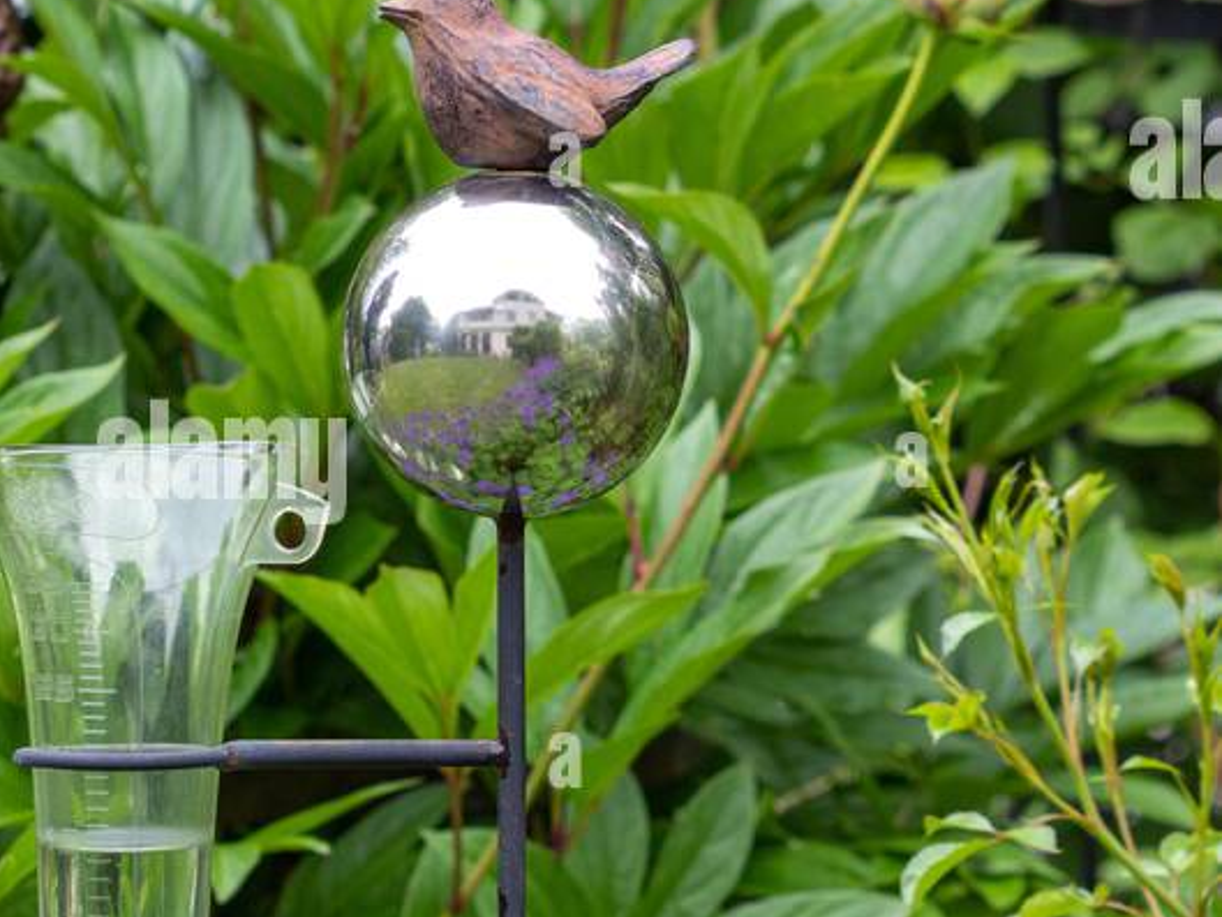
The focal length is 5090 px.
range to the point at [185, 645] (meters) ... 1.37
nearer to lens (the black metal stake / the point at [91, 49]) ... black metal stake
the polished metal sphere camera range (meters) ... 1.34
